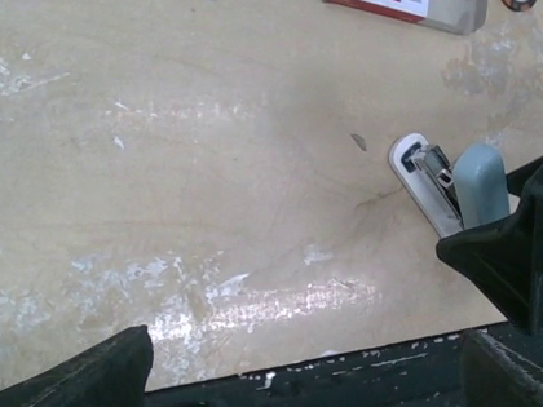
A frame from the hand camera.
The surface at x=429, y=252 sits 0.386 metres from the camera.
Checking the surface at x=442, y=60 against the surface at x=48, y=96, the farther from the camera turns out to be the surface at x=442, y=60.
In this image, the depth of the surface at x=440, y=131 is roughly 0.382 metres.
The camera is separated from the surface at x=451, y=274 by 0.394 metres.
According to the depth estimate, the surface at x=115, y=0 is 0.309 metres from the camera.
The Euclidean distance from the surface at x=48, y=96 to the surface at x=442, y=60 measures 0.247 metres.
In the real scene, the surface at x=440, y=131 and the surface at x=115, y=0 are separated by 0.218 metres, point to point.
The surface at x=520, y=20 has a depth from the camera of 0.399 metres.
